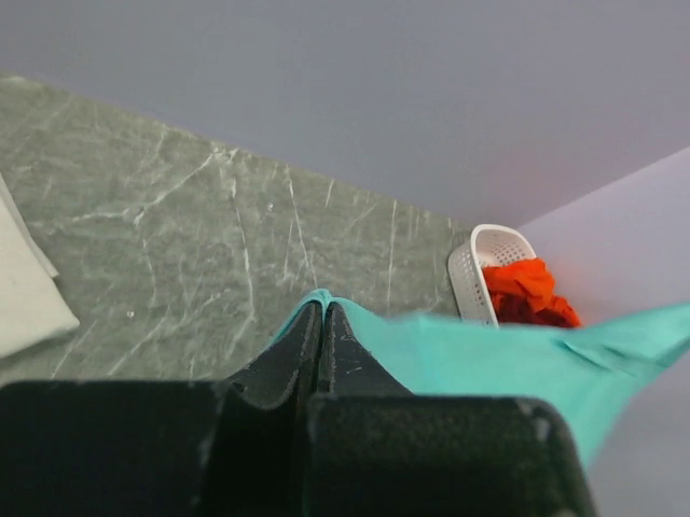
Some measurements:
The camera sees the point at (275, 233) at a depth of 62.0cm.
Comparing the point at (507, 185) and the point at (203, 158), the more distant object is the point at (507, 185).
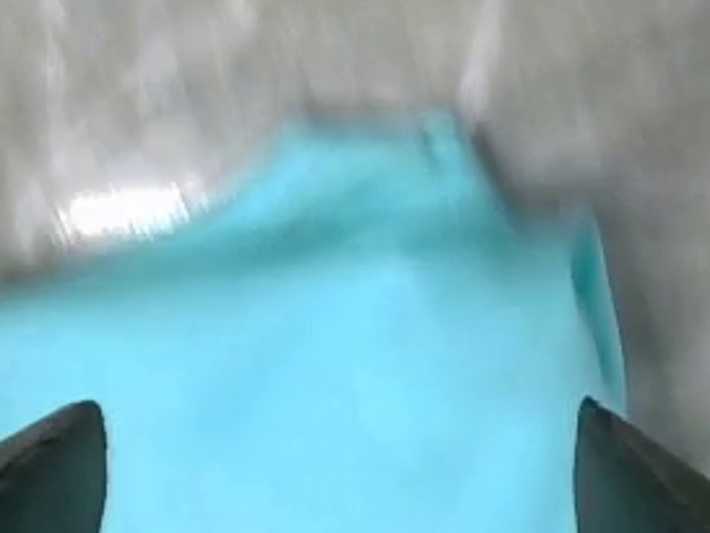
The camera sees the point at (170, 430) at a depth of 26.8cm.
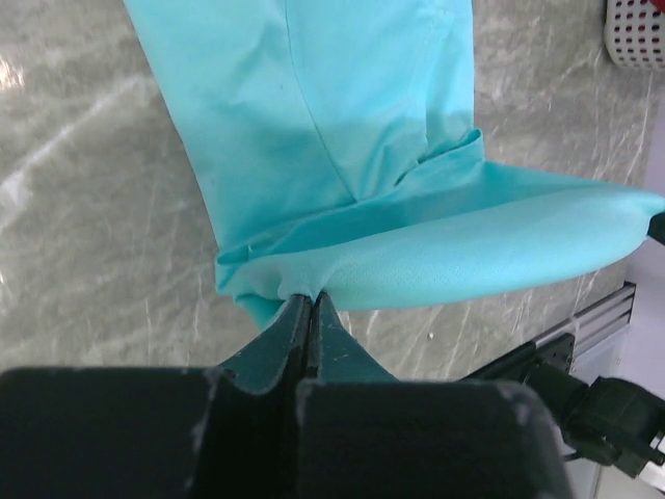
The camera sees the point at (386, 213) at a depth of 28.5cm.
